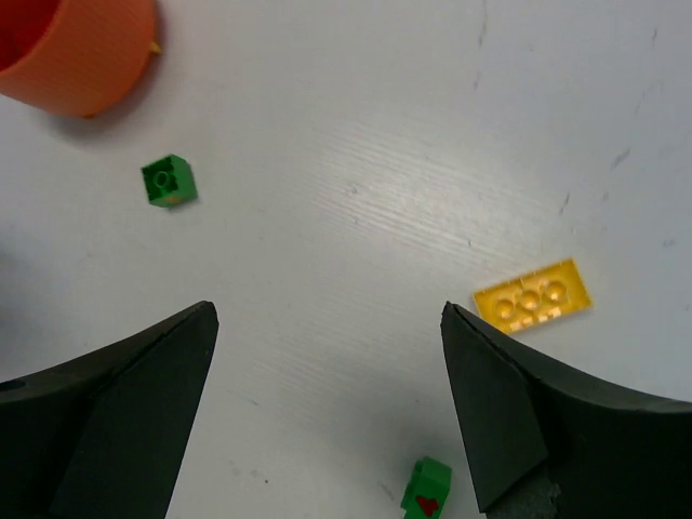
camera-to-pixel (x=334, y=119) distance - 32.1 cm
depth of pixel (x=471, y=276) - 28.8 cm
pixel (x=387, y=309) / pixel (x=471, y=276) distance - 6.3 cm
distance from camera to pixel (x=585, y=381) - 8.3 cm
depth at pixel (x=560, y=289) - 25.2 cm
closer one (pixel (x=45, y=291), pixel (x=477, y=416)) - pixel (x=477, y=416)
